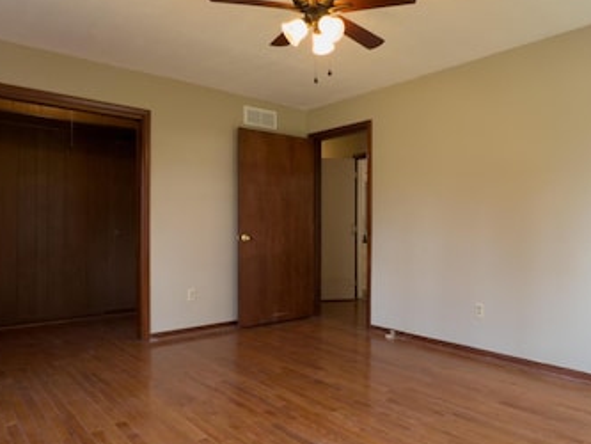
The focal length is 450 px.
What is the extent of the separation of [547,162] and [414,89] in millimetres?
1573

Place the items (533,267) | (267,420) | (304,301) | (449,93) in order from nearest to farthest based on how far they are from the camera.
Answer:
1. (267,420)
2. (533,267)
3. (449,93)
4. (304,301)

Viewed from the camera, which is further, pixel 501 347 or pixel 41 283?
pixel 41 283

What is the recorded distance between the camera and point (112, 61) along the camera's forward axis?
431cm

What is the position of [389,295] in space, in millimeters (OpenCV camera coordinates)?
(1004, 756, 4466)

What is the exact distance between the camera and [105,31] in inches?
143

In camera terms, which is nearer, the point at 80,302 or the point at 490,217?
the point at 490,217

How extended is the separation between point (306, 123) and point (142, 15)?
2.58m

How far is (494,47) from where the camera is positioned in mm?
3366

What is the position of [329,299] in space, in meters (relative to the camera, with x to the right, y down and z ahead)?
(0.57, 1.14, 6.57)

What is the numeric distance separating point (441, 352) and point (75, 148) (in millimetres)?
4846

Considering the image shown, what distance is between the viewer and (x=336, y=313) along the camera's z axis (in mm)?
5671

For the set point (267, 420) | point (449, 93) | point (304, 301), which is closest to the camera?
point (267, 420)

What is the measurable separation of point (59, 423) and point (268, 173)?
3107 millimetres

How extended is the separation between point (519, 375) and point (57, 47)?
4.45m

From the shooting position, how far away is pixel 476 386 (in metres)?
2.92

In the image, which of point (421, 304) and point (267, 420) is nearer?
point (267, 420)

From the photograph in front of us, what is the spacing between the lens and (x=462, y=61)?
371cm

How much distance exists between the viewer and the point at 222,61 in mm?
4095

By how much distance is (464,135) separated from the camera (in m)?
3.74

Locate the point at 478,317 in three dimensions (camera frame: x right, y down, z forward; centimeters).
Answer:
(158, 81, 358)

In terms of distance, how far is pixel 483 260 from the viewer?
3548 mm

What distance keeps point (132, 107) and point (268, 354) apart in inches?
102
